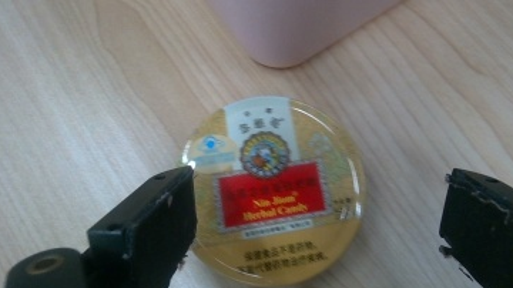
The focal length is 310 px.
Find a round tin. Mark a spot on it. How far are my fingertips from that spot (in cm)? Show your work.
Where the fingertips would meet: pixel (311, 188), depth ≈ 11.2 cm
Round tin: pixel (271, 156), depth ≈ 11.6 cm
Ahead = object depth - fingertip depth = 11.6 - 11.2 = 0.4 cm
Right of the fingertips ≈ -1.5 cm
Down from the fingertips ≈ -1.2 cm
Distance = sqrt(ahead^2 + right^2 + down^2) = sqrt(0.4^2 + (-1.5)^2 + (-1.2)^2) = 2.0 cm
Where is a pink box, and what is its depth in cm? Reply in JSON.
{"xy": [284, 30], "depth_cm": 12.3}
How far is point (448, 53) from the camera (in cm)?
15.4
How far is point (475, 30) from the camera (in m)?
0.157
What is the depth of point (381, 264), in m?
0.131
